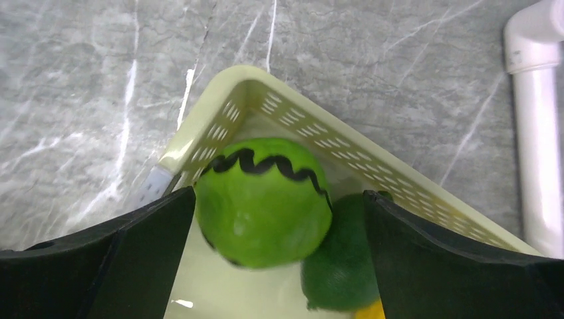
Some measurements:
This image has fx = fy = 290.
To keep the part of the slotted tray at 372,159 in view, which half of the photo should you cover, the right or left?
left
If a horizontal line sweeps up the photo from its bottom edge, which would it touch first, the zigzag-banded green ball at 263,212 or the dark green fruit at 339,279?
the dark green fruit
